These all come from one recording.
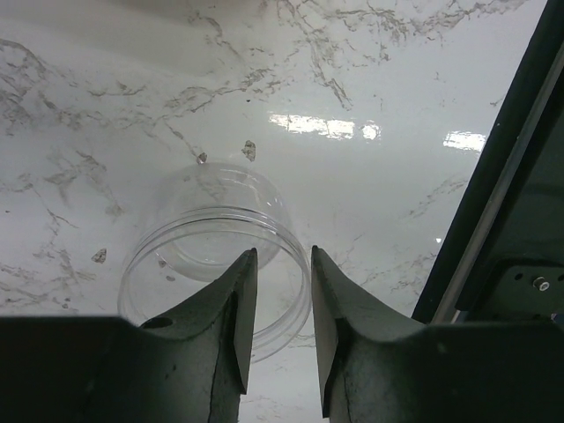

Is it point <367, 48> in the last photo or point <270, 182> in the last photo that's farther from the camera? Point <270, 182> in the last photo
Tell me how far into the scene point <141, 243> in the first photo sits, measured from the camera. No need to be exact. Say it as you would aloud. Twenty centimetres
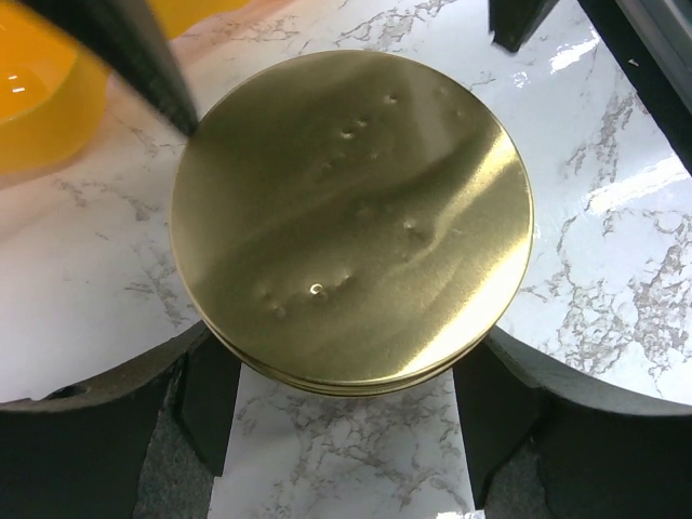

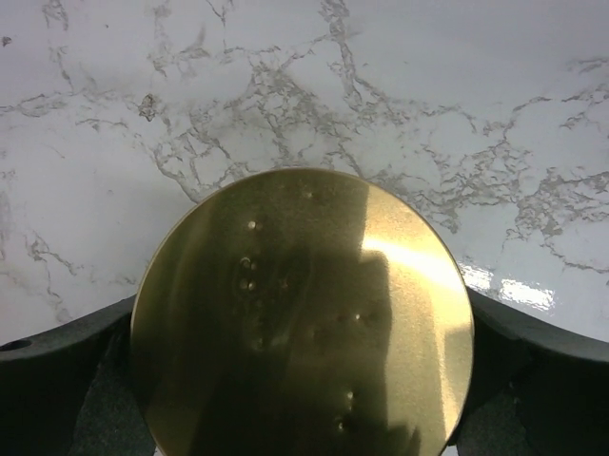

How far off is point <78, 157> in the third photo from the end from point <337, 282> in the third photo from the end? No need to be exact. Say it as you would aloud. Fourteen centimetres
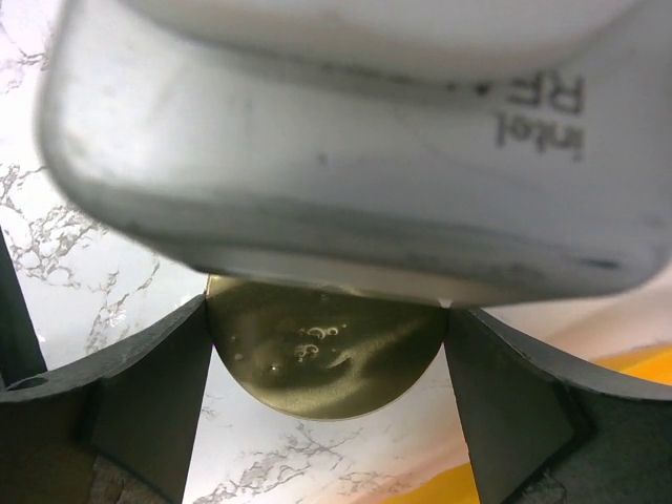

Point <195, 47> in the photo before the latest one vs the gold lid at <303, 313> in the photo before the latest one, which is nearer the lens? The gold lid at <303, 313> in the photo before the latest one
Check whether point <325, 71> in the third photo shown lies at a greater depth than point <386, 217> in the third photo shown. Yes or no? Yes
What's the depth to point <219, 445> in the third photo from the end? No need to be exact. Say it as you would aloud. Twelve centimetres
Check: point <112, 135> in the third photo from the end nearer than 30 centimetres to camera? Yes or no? Yes
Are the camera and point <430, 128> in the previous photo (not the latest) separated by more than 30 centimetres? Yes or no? No
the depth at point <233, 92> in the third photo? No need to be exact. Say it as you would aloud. Seventeen centimetres
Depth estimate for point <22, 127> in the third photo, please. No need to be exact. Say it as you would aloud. Seventeen centimetres
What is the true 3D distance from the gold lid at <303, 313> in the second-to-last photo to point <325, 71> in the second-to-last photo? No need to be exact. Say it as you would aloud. Thirteen centimetres
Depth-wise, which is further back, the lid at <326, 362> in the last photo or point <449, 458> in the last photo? Point <449, 458> in the last photo
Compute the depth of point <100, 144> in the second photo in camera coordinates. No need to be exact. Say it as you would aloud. Seventeen centimetres
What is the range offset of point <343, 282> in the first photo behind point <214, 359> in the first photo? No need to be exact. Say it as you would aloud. Four centimetres
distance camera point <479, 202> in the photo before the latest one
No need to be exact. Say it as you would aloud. Sixteen centimetres
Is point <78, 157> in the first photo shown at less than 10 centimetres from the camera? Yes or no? No
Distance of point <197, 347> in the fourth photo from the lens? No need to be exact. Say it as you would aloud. Thirteen centimetres
